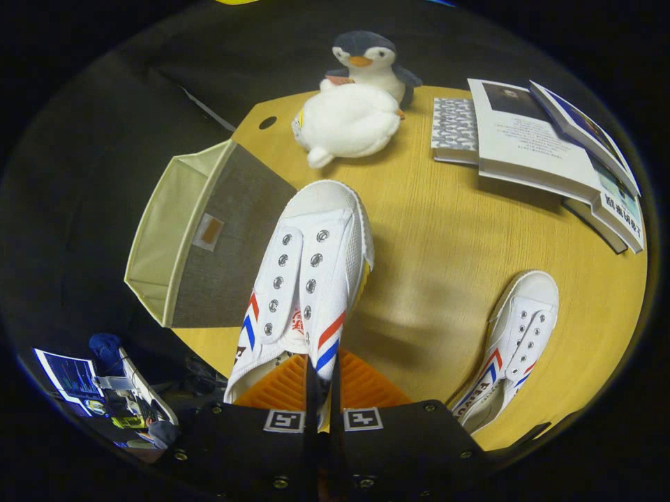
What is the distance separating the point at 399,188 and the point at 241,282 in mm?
287

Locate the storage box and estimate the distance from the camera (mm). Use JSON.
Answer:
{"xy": [198, 237], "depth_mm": 230}

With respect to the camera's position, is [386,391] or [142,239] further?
[142,239]

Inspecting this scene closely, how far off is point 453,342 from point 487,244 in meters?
0.15

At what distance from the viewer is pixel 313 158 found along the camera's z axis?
0.33 meters

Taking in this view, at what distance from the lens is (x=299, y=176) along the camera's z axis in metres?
0.41

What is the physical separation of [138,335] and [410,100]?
4.604 ft

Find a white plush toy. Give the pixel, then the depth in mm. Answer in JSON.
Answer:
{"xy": [348, 122], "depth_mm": 268}

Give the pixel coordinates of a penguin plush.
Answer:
(369, 63)

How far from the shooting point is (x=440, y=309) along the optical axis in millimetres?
253

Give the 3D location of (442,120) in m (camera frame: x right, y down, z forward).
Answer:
(0.172, -0.238, 0.276)

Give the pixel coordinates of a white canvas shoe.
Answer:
(303,279)

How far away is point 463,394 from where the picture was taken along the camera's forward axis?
179mm

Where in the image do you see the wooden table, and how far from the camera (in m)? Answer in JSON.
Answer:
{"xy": [442, 237], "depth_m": 0.279}

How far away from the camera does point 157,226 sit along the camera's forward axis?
318 mm

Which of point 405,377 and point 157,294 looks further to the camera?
point 157,294

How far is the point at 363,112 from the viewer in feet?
0.85

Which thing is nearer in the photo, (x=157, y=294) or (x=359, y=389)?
(x=359, y=389)

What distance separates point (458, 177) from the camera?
0.953 feet

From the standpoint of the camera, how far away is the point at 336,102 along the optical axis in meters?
0.26

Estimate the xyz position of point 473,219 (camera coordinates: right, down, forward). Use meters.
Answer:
(0.187, -0.051, 0.267)

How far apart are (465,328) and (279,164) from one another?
46.7 centimetres
